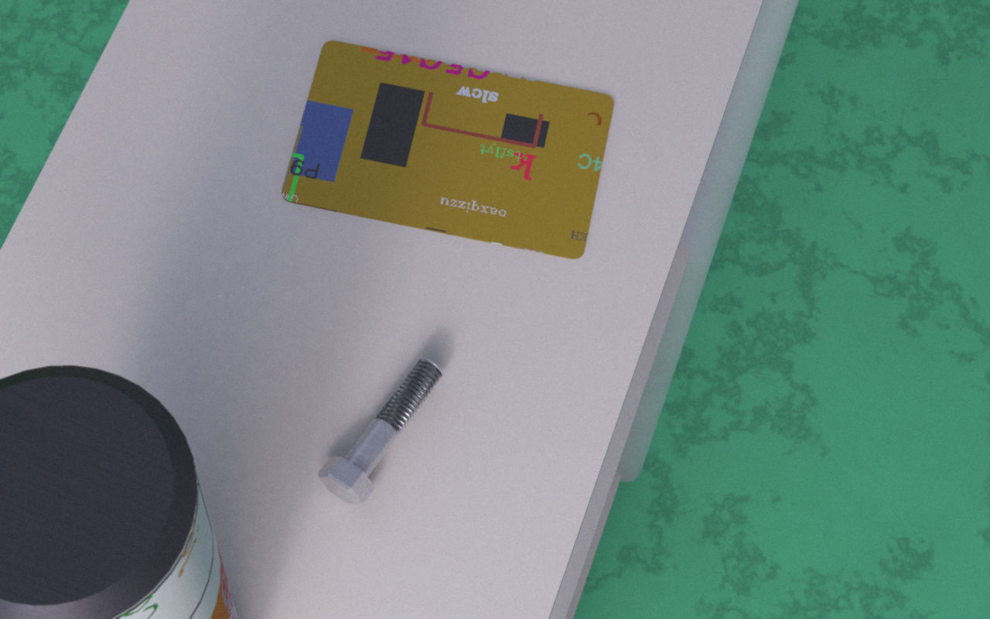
The distance separating the point at x=626, y=573 and the card at pixel x=450, y=149 is roughly 61.8 centimeters.
Between the bolt at pixel x=379, y=436 and the point at x=69, y=94, the one that comes first in depth is the bolt at pixel x=379, y=436.
Measured from the camera, the card at pixel x=450, y=149 is 54.3 centimeters away.
The distance from the camera to the point at x=51, y=491 is 35.6 centimeters.
From the lens, the point at x=42, y=468 is about 35.8 centimeters away.
The estimated distance from the point at x=267, y=530 to the bolt at pixel x=379, y=436 is 3.8 centimeters.
Along the camera's viewing axis, the point at x=267, y=530 is 49.5 centimeters out.
